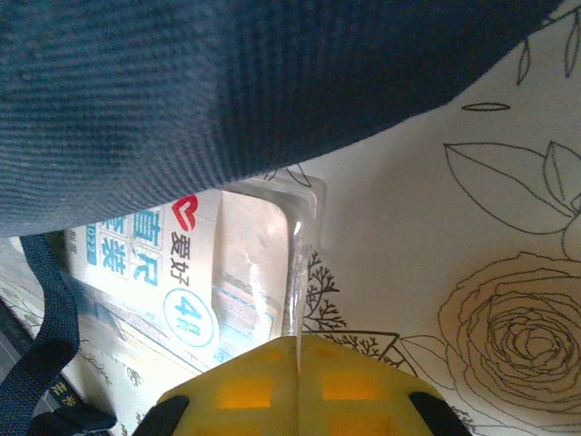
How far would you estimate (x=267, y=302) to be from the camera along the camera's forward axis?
3.93 inches

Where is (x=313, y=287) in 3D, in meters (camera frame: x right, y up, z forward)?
(0.005, -0.018, 0.094)

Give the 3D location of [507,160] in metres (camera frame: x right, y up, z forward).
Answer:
(0.040, 0.011, 0.066)

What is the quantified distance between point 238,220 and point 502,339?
6.8 cm

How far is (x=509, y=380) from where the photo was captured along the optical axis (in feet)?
0.246

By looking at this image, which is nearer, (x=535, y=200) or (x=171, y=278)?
(x=535, y=200)

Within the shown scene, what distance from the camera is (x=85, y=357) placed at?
16.3 cm

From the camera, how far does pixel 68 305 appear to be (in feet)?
0.457

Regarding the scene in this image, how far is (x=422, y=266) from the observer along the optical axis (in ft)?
0.257

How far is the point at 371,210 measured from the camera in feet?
0.266

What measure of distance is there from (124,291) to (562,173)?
135 millimetres

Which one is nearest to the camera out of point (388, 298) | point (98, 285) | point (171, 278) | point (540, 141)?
point (540, 141)

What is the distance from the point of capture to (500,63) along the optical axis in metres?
0.063

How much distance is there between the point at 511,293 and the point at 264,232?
0.058 m

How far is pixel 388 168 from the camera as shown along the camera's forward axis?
77 mm

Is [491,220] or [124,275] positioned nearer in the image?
[491,220]

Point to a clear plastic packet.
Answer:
[182,272]

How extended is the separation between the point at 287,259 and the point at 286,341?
2.1 cm
